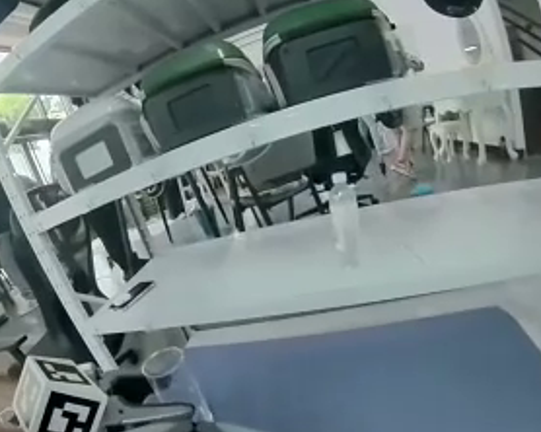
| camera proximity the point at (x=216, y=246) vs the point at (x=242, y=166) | the point at (x=216, y=246) |
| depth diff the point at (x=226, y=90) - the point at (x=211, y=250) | -0.463 meters |
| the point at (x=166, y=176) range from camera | 0.609 meters |
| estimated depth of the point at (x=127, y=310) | 0.773 meters |
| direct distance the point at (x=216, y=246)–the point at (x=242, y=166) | 0.495 meters |
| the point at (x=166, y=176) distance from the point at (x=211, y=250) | 0.578 meters |
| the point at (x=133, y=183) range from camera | 0.618 meters |
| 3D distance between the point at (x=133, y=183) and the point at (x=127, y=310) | 0.406 meters |
